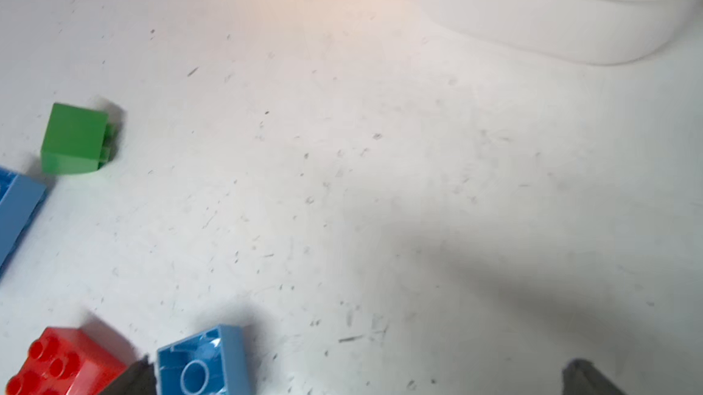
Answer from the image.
If a spotlight crossed the photo starting at the left edge, would it light the small blue plastic studded brick at (201, 363) after or before lighting the centre?
before
Which direction, right or left, do you sweep the small blue plastic studded brick at (201, 363) to get it farther from the gripper, as the camera sees it?
left
